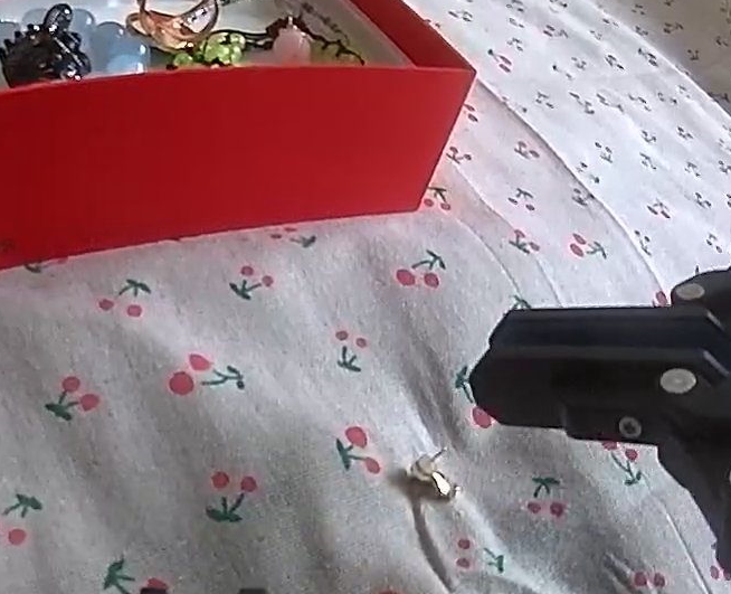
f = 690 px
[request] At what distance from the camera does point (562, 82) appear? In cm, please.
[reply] 35.7
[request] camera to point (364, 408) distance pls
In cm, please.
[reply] 17.6
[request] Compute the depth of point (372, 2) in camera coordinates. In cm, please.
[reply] 22.9
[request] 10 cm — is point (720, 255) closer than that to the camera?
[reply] no
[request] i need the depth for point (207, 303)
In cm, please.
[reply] 17.8
